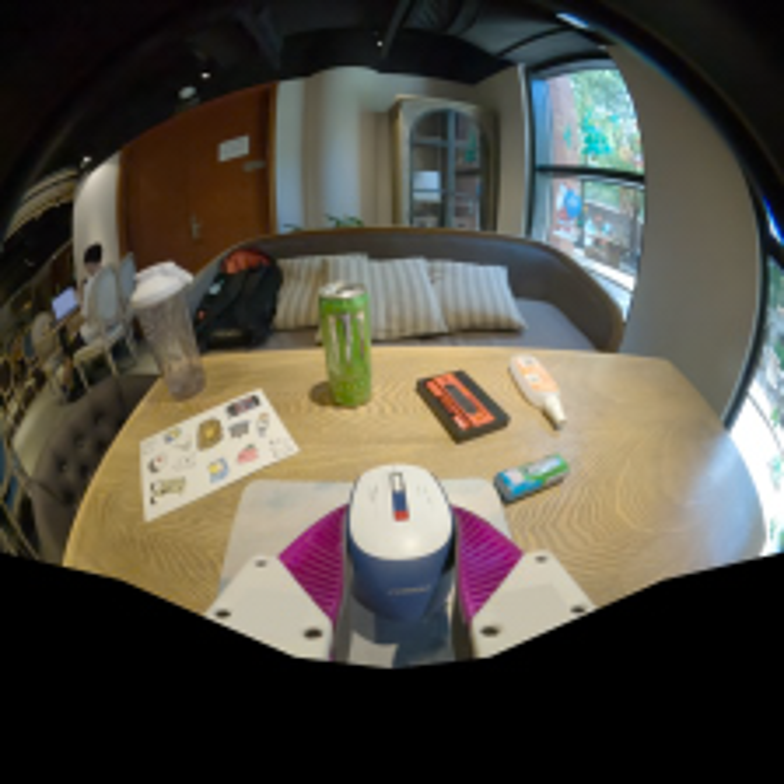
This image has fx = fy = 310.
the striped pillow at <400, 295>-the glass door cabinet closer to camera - the striped pillow
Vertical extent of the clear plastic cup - 0.208m
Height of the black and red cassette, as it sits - 0.017m
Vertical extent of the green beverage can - 0.151m
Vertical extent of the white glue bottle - 0.025m
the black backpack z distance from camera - 1.068m
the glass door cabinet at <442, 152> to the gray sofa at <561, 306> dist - 1.651m
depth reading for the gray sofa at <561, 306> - 1.206m
